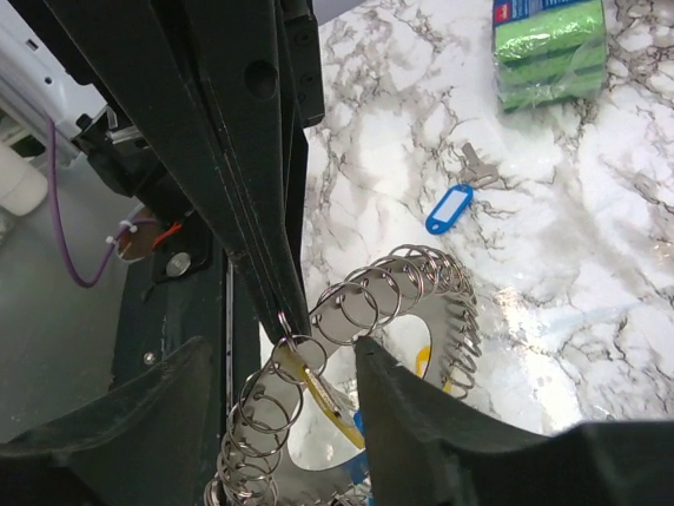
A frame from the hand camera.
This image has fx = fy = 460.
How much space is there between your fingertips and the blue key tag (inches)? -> Approximately 10.3 in
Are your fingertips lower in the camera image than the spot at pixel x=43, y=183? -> Yes
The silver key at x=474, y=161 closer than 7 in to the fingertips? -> No
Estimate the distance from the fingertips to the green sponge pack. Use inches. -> Approximately 13.0 in
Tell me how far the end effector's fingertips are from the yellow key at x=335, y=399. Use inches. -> Approximately 1.2 in
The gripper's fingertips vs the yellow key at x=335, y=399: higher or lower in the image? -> Higher
